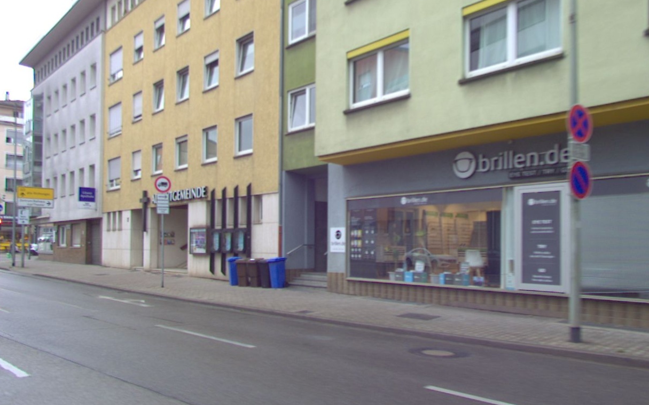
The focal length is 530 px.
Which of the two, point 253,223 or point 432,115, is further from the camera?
point 253,223

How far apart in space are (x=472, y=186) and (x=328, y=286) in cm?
559

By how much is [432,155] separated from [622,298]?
5314 millimetres

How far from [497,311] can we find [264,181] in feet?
31.2

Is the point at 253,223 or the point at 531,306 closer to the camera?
the point at 531,306

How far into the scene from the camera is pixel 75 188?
3373cm

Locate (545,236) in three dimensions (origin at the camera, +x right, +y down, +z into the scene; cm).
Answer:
(448, 67, 1077)

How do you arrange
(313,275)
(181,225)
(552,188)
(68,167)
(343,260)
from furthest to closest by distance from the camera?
(68,167) → (181,225) → (313,275) → (343,260) → (552,188)

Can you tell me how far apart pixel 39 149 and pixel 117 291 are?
1055 inches

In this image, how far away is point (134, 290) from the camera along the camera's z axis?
18.5 meters

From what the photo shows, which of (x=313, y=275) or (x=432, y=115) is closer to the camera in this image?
(x=432, y=115)

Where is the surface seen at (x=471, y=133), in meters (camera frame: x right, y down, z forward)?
(3.10, -1.40, 11.27)

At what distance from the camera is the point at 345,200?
1527cm

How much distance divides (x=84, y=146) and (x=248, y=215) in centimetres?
1823

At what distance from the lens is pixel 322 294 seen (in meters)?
15.6

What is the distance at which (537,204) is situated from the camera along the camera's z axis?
1095cm

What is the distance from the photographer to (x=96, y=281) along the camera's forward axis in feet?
73.7

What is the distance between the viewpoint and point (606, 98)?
362 inches

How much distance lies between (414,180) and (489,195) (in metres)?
2.23

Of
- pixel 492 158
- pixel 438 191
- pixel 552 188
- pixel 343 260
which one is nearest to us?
pixel 552 188

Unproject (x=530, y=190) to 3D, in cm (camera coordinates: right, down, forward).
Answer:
(428, -23, 1106)

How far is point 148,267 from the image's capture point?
83.5 ft

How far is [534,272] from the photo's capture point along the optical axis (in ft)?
35.7
